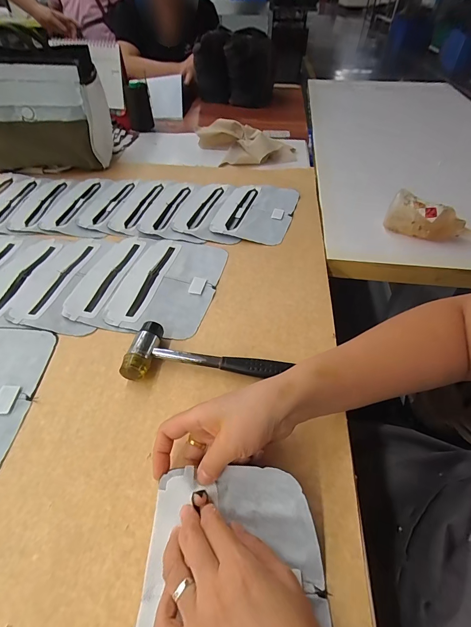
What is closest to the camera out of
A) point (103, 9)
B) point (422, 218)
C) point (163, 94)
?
point (422, 218)

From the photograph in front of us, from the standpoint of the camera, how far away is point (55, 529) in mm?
269

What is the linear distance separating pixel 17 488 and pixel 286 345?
29.8 cm

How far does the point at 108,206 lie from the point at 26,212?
141 millimetres

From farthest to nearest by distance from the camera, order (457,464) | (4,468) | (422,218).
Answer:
(422,218) → (457,464) → (4,468)

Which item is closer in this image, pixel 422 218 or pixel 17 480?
pixel 17 480

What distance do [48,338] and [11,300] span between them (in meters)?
0.091

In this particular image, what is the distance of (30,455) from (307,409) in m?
0.263

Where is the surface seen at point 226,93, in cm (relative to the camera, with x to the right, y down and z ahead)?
(-2.8, -68.4, 101.8)

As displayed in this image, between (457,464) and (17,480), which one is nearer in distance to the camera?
(17,480)

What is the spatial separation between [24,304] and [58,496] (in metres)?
0.258

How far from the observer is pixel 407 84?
43.27 inches

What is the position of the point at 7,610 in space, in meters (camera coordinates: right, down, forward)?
(-0.163, 0.213, 0.234)

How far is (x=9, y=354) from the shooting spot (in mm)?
381

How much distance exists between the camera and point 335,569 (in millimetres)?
247

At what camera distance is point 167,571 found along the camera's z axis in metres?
0.223

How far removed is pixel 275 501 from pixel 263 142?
2.409ft

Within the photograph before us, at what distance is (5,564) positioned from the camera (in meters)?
0.253

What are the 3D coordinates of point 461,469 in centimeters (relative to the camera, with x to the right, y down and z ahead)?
(27.6, 19.1, 40.0)

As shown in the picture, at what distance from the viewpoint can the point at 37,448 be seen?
314mm

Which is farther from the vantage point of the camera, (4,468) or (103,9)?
(103,9)

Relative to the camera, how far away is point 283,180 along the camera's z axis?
0.714 meters

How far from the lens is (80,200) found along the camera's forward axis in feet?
2.024
